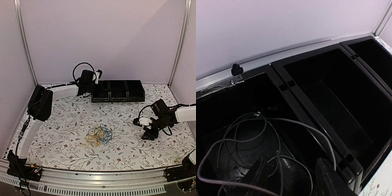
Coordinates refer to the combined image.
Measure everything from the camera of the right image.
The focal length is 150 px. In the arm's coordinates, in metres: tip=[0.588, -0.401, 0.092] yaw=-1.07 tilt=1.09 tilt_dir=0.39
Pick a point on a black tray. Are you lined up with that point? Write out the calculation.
Black tray: at (305, 59)
Where the gripper would land if it went straight down: (278, 173)
Gap right in the image ≈ 0.019 m
Gap up in the image ≈ 0.120 m
Image right, in the arm's axes = (cos(yaw), sin(yaw)) = (cos(-1.07), sin(-1.07)) = (0.480, -0.877)
Image up, in the arm's axes = (-sin(yaw), cos(yaw)) = (0.877, 0.480)
Move = gap right · image right + gap up · image up = 0.019 · (0.480, -0.877) + 0.120 · (0.877, 0.480) = (0.114, 0.041) m
New position = tip + move = (0.588, -0.401) + (0.114, 0.041) = (0.702, -0.360) m
Distance to move = √(0.114² + 0.041²) = 0.121 m
Lined up (within 0.02 m)? 0.121 ≥ 0.02, so no
